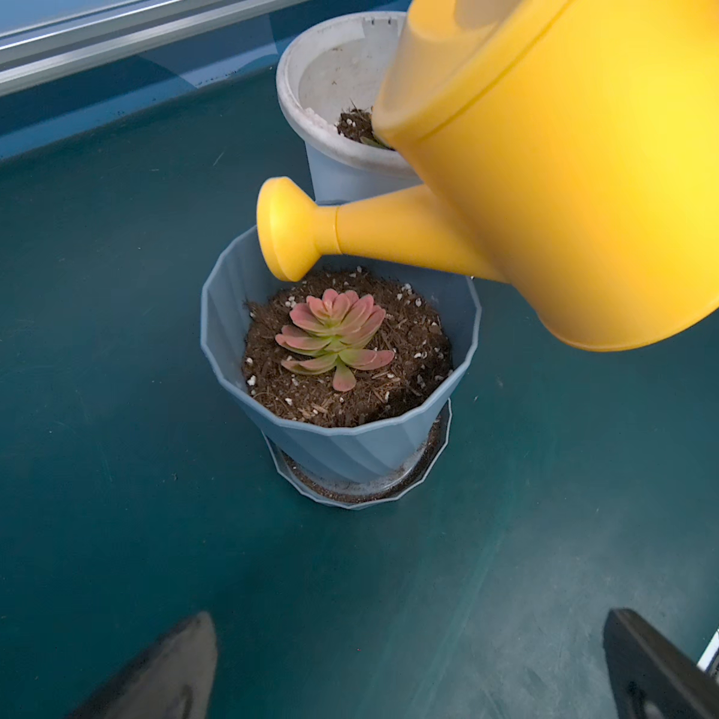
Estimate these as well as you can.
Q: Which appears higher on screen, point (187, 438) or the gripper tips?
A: point (187, 438)
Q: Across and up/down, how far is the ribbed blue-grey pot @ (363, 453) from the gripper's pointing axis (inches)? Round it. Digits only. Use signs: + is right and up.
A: (-1, -1)
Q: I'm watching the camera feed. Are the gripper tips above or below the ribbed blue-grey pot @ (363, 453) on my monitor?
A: below
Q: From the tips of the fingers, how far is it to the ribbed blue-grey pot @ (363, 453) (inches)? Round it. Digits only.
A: 4
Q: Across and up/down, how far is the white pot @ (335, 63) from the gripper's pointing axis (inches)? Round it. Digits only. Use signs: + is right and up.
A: (-2, 6)
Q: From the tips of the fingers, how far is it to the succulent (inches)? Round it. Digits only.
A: 6
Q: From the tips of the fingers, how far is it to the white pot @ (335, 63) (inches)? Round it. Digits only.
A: 13
